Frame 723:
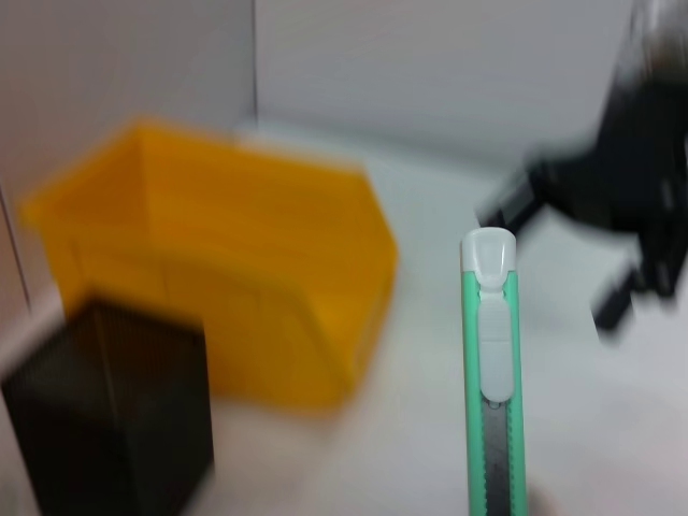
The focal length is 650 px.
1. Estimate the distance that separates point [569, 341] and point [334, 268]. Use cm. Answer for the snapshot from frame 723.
18.8
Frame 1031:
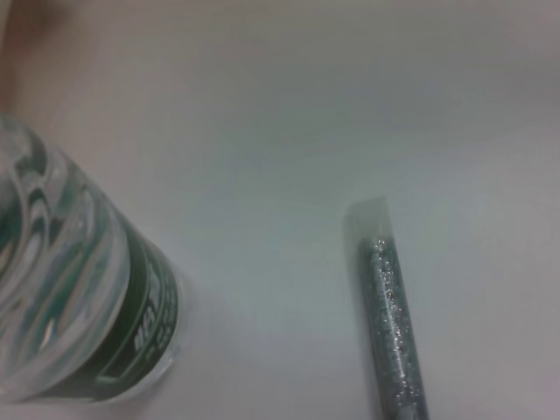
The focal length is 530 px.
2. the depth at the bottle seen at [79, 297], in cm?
11.1
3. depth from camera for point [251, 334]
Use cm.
20.5
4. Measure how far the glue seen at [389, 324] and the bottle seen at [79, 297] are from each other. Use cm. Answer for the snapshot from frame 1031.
11.9
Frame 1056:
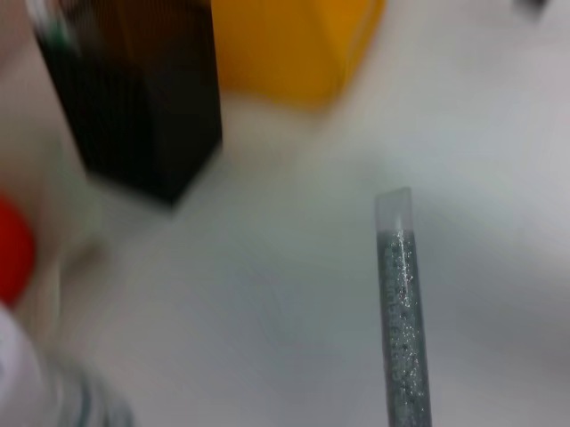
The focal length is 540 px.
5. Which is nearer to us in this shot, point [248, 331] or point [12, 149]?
point [248, 331]
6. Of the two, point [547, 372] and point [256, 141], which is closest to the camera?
point [547, 372]
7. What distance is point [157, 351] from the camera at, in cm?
29.4
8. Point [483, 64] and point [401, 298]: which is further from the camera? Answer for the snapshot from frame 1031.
point [483, 64]
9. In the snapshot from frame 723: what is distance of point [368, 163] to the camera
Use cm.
72.1
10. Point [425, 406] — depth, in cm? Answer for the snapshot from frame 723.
44.5
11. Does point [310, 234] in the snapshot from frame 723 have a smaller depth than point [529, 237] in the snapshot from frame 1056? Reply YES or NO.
NO.
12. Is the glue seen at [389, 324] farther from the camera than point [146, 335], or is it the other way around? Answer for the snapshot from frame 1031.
glue seen at [389, 324]
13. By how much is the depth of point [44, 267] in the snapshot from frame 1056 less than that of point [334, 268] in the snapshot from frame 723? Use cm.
19.3
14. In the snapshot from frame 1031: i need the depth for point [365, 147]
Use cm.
22.7
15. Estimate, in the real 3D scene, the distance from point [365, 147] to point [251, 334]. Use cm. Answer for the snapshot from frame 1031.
9.1
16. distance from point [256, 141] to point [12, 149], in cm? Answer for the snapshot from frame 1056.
15.9
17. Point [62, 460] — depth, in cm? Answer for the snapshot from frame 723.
33.1
